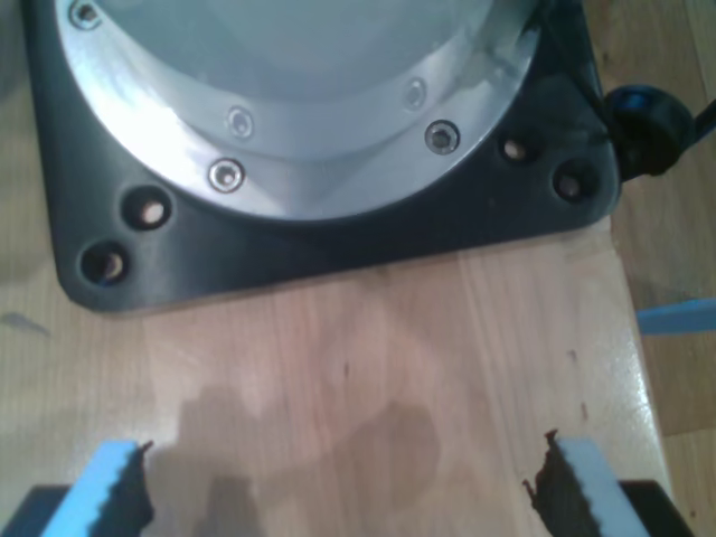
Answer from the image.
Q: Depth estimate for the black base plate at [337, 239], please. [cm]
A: 16.3cm.
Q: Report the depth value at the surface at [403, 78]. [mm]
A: 103mm.
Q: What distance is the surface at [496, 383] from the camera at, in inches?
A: 7.0in.
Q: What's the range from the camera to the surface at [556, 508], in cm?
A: 12.0cm.
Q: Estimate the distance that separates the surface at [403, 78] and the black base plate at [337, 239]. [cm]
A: 6.4cm.
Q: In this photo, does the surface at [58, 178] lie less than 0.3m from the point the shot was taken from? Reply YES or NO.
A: YES.
